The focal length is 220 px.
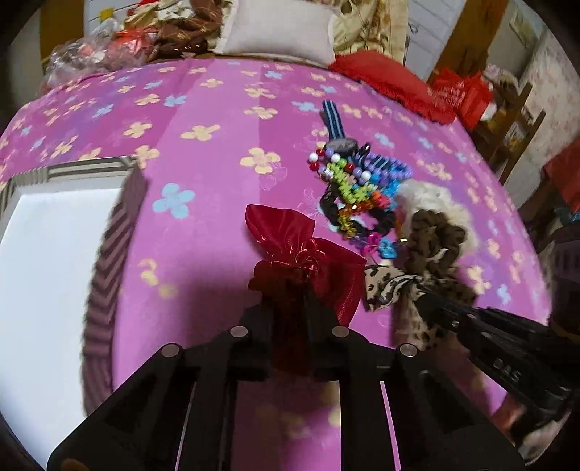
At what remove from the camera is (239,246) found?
16.0 centimetres

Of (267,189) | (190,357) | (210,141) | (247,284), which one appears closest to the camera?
(190,357)

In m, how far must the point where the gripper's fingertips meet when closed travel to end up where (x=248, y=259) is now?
0.042

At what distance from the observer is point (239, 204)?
0.588 ft

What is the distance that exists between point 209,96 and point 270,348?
1.104 ft

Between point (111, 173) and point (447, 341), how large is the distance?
29.7 cm

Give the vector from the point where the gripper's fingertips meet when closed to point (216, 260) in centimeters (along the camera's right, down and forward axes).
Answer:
(-4.9, -1.8, 2.0)

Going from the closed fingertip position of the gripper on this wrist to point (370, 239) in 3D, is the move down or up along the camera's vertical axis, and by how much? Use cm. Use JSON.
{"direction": "up", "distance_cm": 3.3}

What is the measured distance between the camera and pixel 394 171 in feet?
0.737

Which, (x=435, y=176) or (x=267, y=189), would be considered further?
(x=435, y=176)

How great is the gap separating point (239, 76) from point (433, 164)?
38.5 cm

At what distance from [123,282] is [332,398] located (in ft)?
0.534

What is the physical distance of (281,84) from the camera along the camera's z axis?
13.43 inches

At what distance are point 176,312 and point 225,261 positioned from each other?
1.96 inches

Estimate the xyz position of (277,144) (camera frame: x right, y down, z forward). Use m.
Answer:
(-0.010, -0.102, 0.232)

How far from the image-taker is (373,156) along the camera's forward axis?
0.809 ft

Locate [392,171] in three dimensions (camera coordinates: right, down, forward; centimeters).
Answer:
(11.9, -7.4, 22.4)

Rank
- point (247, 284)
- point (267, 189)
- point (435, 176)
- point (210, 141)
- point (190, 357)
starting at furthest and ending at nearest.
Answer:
1. point (435, 176)
2. point (210, 141)
3. point (267, 189)
4. point (247, 284)
5. point (190, 357)

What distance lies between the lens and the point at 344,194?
7.73 inches

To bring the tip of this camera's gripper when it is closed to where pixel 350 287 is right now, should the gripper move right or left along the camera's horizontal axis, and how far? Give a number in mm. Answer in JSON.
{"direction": "right", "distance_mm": 36}

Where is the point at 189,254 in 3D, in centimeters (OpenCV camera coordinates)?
(-7.0, 1.3, 14.8)

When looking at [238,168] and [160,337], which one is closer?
[160,337]

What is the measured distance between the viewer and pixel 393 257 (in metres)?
0.179

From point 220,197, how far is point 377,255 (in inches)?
5.63

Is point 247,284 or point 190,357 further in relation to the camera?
point 247,284

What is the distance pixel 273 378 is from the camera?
11.8 cm

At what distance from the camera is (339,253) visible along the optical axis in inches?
5.10
